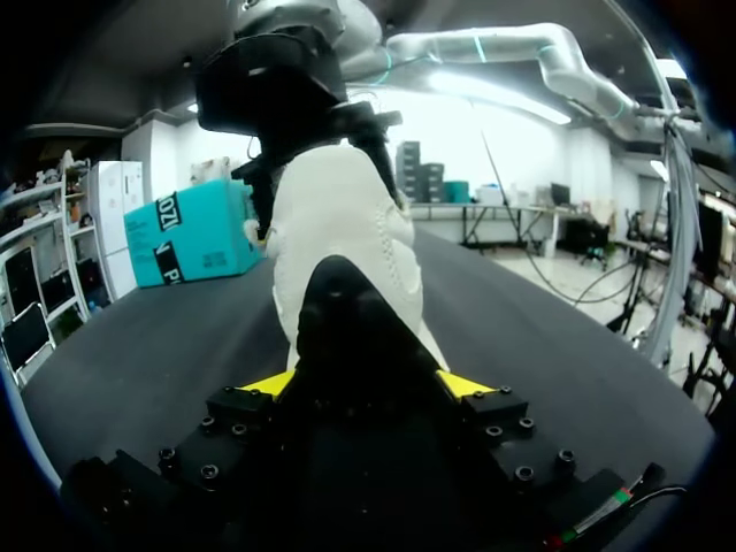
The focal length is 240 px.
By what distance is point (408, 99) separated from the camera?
2525mm

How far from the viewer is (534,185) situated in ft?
9.942

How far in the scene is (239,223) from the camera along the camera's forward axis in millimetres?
353

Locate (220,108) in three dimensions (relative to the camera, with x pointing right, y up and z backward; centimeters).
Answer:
(-7.6, 8.9, -8.3)

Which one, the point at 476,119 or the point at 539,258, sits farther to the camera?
the point at 539,258

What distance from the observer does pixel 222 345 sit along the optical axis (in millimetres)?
170

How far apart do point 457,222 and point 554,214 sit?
169.0 centimetres

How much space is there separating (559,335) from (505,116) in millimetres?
4086

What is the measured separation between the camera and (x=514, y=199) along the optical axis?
9.215 ft

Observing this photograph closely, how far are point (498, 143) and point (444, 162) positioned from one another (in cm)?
102.6

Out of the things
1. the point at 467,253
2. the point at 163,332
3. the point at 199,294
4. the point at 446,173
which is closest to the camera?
the point at 163,332

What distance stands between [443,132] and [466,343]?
133.54 inches

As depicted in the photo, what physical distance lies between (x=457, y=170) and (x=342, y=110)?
10.903 ft

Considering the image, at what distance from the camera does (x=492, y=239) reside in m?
3.371

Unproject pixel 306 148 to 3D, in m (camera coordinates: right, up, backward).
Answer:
(-0.041, 0.088, -0.140)

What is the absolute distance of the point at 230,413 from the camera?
51 mm

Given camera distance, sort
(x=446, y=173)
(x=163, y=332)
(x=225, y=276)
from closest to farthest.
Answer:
(x=163, y=332) < (x=225, y=276) < (x=446, y=173)

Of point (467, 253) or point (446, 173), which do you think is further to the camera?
point (446, 173)

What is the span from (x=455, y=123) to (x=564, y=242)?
2.710 metres

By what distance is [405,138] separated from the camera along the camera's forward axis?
269.6cm

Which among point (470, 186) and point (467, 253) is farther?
point (470, 186)

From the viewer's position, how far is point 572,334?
0.144m

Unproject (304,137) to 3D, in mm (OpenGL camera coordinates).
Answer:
(-42, 94, -134)
